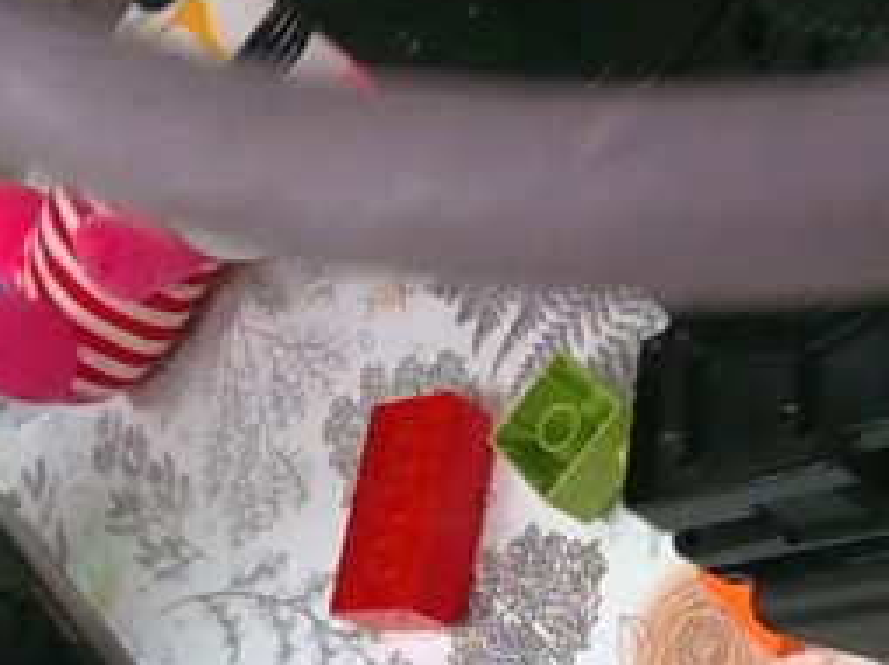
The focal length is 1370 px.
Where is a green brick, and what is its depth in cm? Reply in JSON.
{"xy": [568, 428], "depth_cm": 36.1}
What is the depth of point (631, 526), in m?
0.355
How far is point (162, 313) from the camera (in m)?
0.492
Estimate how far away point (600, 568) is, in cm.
35.6
